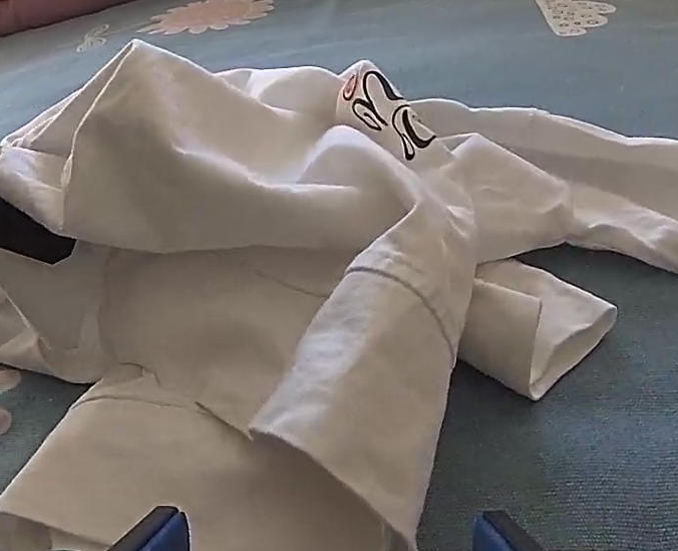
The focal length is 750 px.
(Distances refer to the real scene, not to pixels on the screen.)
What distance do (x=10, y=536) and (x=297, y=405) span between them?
0.111 meters

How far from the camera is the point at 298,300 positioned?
0.825 feet

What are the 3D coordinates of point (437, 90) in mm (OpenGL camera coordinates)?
(65, 124, -488)

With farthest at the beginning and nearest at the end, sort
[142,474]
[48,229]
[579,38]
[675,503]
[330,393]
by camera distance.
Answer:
[579,38] > [48,229] > [142,474] > [675,503] > [330,393]

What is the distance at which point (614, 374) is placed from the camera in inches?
9.90

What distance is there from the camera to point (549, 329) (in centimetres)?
25.4

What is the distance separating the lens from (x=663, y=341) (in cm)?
26.1

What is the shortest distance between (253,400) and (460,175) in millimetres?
126

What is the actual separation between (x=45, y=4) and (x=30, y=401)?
2.807 feet

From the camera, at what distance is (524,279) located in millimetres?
274

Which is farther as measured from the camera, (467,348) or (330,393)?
(467,348)

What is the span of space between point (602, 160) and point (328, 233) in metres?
0.168

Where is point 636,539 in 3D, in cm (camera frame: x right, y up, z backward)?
(8.7, -7.5, -19.5)

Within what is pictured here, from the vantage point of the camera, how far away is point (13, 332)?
1.049 feet

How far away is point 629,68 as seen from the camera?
1.600 feet

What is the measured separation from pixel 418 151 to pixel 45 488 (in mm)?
185

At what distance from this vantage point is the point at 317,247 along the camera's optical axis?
0.241 m

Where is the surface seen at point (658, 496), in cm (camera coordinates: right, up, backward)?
(9.8, -6.5, -20.6)

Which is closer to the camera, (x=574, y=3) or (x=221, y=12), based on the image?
(x=574, y=3)

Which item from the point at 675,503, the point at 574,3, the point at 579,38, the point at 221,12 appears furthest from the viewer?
the point at 221,12

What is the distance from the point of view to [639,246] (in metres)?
0.291

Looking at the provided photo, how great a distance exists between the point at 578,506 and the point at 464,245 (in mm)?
87

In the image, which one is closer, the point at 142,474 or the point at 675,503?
the point at 675,503
